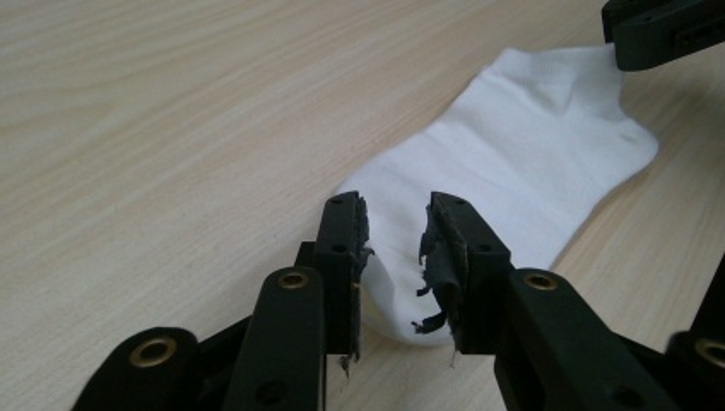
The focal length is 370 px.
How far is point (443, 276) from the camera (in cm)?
7.9
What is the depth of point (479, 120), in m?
0.191
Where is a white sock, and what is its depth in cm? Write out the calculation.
Position in the image: (534, 142)
Edge pixels: (436, 120), (551, 262)
Size in the image = sqrt((551 - 436)^2 + (262 - 120)^2) = 183 px
Physical size: about 8.6 cm
Distance from the camera = focal length * physical size / size in the image = 370 * 8.6 / 183 = 17.4 cm
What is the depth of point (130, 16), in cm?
19.8
